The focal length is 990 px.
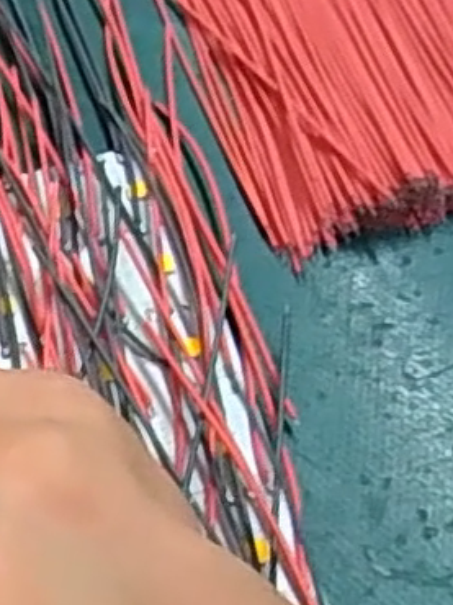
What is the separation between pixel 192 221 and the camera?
0.25 metres

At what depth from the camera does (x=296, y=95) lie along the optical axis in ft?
0.84

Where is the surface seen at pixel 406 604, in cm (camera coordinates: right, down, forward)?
(3.4, 5.7, 19.8)

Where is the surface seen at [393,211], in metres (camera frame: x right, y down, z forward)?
(0.040, -0.022, 0.240)

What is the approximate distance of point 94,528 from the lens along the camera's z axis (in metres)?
0.13

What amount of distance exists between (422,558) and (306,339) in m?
0.05

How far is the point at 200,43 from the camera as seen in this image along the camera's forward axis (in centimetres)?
27.9

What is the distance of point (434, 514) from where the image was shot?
0.21 meters

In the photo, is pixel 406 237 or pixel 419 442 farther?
pixel 406 237

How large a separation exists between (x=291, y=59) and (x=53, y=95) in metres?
0.07

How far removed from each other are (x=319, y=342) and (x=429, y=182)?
4.7 cm

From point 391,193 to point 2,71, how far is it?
11.4cm

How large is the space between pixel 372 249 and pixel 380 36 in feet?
0.20

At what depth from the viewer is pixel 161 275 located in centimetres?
23.6

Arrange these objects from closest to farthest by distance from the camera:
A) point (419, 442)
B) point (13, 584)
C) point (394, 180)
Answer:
point (13, 584) → point (419, 442) → point (394, 180)

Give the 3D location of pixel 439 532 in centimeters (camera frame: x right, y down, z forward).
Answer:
(4.2, 4.5, 20.5)

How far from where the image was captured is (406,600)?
0.20m

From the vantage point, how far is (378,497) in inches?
8.20

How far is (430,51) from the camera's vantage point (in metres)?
0.26

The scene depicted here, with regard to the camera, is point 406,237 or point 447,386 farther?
point 406,237

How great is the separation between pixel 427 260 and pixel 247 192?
0.05 meters

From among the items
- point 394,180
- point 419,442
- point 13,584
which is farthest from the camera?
point 394,180
